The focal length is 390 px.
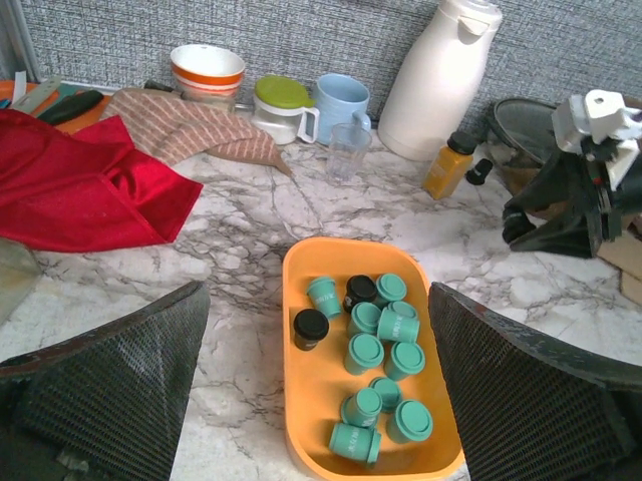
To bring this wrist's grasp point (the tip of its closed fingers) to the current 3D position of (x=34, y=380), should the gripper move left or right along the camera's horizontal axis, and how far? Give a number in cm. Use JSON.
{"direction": "left", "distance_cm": 4.0}

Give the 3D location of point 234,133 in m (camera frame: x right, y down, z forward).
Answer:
(-0.125, -0.157, 0.567)

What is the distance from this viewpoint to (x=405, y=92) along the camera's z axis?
0.65m

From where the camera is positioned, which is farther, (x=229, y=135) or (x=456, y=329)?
(x=229, y=135)

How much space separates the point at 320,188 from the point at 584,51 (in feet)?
2.00

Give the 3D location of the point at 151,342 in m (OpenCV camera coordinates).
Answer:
(-0.045, 0.027, 0.103)

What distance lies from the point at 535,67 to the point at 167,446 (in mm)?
906

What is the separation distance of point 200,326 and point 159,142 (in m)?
0.47

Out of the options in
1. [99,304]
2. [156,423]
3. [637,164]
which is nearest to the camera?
[156,423]

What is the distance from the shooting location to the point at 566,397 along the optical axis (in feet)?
0.21

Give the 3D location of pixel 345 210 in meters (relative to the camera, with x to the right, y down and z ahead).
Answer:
(0.037, -0.046, 0.580)

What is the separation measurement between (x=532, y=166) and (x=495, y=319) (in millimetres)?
670

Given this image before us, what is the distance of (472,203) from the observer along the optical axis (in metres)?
0.67

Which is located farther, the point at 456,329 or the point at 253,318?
the point at 253,318

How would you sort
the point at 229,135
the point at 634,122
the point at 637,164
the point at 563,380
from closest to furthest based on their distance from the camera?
1. the point at 563,380
2. the point at 634,122
3. the point at 637,164
4. the point at 229,135

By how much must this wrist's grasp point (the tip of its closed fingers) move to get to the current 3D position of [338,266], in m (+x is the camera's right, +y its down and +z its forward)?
(0.028, 0.011, 0.321)

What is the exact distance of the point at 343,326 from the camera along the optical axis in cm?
44.5

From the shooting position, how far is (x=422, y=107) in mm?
641

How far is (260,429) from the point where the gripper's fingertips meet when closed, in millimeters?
265

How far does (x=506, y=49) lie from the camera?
0.74m

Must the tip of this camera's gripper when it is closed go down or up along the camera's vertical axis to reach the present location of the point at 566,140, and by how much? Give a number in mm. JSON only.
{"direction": "up", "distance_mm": 98}

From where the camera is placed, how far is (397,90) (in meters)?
0.66

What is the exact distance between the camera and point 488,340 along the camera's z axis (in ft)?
0.31

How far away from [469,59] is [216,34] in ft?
1.35

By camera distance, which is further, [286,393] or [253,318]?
[253,318]

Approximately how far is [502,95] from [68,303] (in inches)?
33.24

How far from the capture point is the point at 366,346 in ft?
1.28
